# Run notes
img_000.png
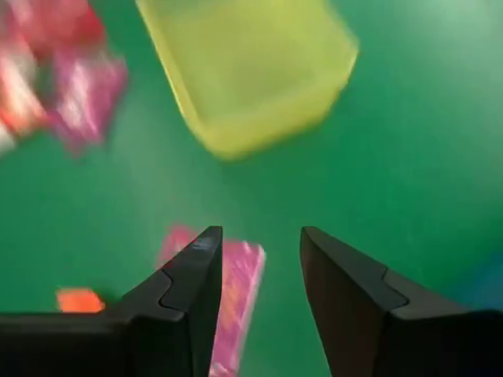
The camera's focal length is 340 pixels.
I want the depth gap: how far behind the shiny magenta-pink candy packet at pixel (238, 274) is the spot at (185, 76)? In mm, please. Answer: 53
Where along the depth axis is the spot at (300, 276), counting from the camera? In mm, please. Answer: 242
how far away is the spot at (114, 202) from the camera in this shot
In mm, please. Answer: 265
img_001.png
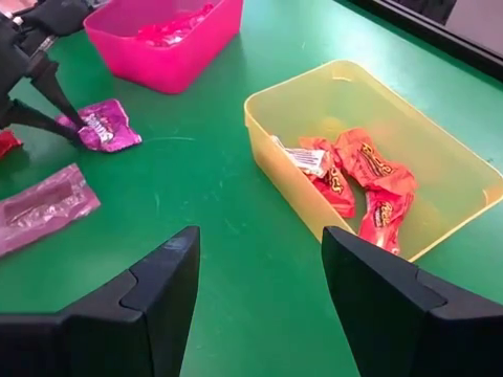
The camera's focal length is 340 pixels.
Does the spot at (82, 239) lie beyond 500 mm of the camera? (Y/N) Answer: N
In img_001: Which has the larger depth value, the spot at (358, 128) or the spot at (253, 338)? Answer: spot at (358, 128)
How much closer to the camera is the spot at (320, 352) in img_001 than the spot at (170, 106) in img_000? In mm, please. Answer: 46
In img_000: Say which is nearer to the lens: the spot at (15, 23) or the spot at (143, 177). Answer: spot at (143, 177)
